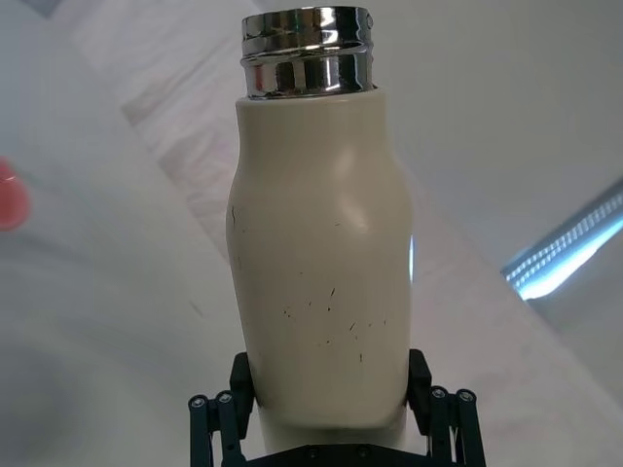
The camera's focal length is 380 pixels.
Find out if the spot at pixel (550, 448) is farther than 340 mm from the camera
Answer yes or no.
yes

Find out if the spot at pixel (129, 310) is farther than 440 mm from the camera
Answer yes or no.
no

Find out if the spot at pixel (595, 105) is farther than 1700 mm from the camera
Answer yes or no.
no

Find out if the spot at pixel (424, 19) is farther than 500 mm from the camera
Answer yes or no.
yes

